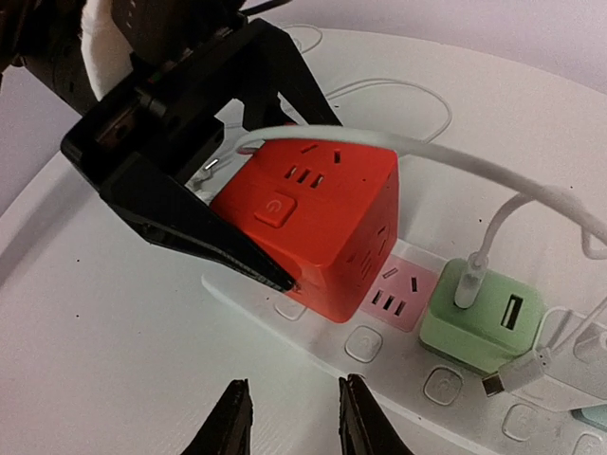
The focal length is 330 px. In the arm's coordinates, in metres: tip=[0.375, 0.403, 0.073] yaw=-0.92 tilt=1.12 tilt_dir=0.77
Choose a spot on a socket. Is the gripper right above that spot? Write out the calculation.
Socket: at (486, 336)
Spot straight below the gripper: (330, 411)
Offset right in the image: about 0.063 m
Offset up in the image: about 0.010 m
Image right, in the arm's axes = (cos(yaw), sin(yaw)) = (cos(-0.92), sin(-0.92)) = (0.606, -0.796)
Image up, in the arm's axes = (-sin(yaw), cos(yaw)) = (0.796, 0.606)
Move = offset right * image right + offset up * image up = 0.063 * (0.606, -0.796) + 0.010 * (0.796, 0.606) = (0.046, -0.044) m
Goal = tip + move = (0.375, 0.403) + (0.046, -0.044) = (0.421, 0.359) m
Distance to move = sqrt(0.046^2 + (-0.044)^2) = 0.064 m
Lined up (within 0.02 m)? 0.064 >= 0.02, so no
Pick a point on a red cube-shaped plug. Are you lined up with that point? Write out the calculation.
Red cube-shaped plug: at (315, 201)
Spot straight below the gripper: (330, 411)
Offset right in the image: about 0.013 m (as if seen from straight overhead; perspective puts the point's pixel left of the landing spot)
Offset up in the image: about 0.063 m
Image right, in the arm's axes = (cos(yaw), sin(yaw)) = (cos(-0.92), sin(-0.92)) = (0.606, -0.796)
Image up, in the arm's axes = (-sin(yaw), cos(yaw)) = (0.796, 0.606)
Move = offset right * image right + offset up * image up = 0.013 * (0.606, -0.796) + 0.063 * (0.796, 0.606) = (0.058, 0.028) m
Goal = tip + move = (0.375, 0.403) + (0.058, 0.028) = (0.433, 0.431) m
Distance to move = sqrt(0.058^2 + 0.028^2) = 0.064 m
Lined up (within 0.02 m)? 0.064 >= 0.02, so no
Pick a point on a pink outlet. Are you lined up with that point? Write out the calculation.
Pink outlet: at (396, 299)
Spot straight below the gripper: (330, 411)
Offset right in the image: about 0.039 m
Offset up in the image: about 0.047 m
Image right, in the arm's axes = (cos(yaw), sin(yaw)) = (cos(-0.92), sin(-0.92)) = (0.606, -0.796)
Image up, in the arm's axes = (-sin(yaw), cos(yaw)) = (0.796, 0.606)
Move = offset right * image right + offset up * image up = 0.039 * (0.606, -0.796) + 0.047 * (0.796, 0.606) = (0.061, -0.003) m
Goal = tip + move = (0.375, 0.403) + (0.061, -0.003) = (0.436, 0.400) m
Distance to move = sqrt(0.061^2 + (-0.003)^2) = 0.061 m
Lined up (within 0.02 m)? 0.061 >= 0.02, so no
